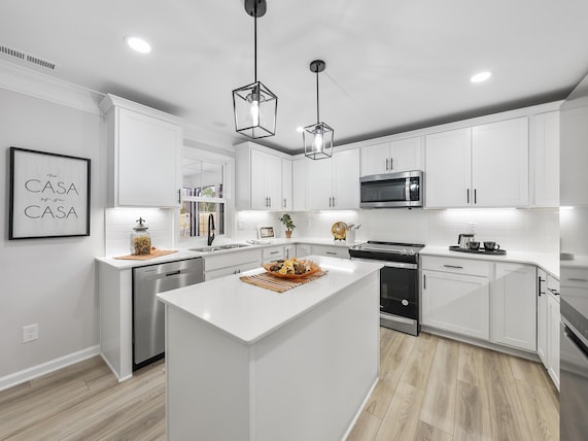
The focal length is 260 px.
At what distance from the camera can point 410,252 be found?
3048 millimetres

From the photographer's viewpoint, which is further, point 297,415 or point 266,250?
point 266,250

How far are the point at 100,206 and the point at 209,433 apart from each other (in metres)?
2.32

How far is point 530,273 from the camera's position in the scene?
8.17 feet

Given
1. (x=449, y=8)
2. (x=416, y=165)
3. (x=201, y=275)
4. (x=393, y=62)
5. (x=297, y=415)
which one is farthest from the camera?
(x=416, y=165)

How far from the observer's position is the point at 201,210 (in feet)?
12.0

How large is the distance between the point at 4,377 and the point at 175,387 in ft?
6.10

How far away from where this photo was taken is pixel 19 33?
5.45 feet

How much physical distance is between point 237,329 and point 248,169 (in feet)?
10.3

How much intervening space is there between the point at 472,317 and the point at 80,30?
4.05m

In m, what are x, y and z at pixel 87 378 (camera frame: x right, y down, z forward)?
(-1.74, 1.33, 2.17)

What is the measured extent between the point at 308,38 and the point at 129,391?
291cm

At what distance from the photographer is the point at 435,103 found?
2816 millimetres

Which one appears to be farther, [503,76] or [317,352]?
[503,76]

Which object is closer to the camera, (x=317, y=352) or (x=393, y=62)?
(x=317, y=352)

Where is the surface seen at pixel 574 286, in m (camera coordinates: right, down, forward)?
(1.11, 0.26, 1.07)

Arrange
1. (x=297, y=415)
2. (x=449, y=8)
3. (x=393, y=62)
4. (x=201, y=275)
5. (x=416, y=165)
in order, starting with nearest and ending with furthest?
(x=297, y=415) → (x=449, y=8) → (x=393, y=62) → (x=201, y=275) → (x=416, y=165)

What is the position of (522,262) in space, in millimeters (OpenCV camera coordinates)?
(2116, 387, 2490)

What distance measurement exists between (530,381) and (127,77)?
419 cm

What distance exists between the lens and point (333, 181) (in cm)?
411

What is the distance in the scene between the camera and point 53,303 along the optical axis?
2.25 m

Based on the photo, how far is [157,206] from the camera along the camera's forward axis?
8.81 feet

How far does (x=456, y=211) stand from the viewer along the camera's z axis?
3.36 meters
